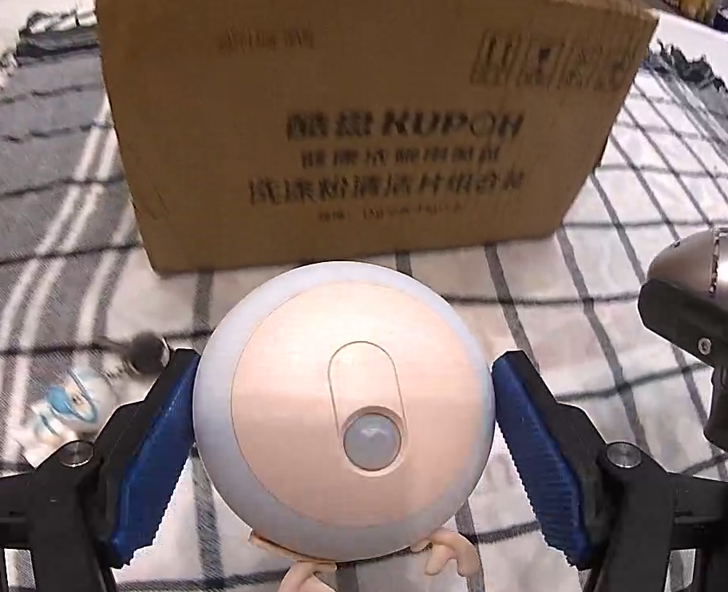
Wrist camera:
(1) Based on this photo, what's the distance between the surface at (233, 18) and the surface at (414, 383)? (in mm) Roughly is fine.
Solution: Around 120 millimetres.
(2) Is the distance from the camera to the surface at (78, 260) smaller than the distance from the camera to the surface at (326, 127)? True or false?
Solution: False.
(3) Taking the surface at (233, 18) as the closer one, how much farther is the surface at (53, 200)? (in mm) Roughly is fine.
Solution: Around 119 millimetres.
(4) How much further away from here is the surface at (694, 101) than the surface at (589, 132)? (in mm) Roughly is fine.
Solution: Around 238 millimetres.
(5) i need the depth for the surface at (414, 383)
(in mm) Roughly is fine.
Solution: Around 102 millimetres.
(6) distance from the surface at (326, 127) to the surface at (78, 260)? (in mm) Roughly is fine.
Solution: Around 157 millimetres.
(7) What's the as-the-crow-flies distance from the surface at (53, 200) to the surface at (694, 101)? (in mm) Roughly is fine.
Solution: Around 636 millimetres.
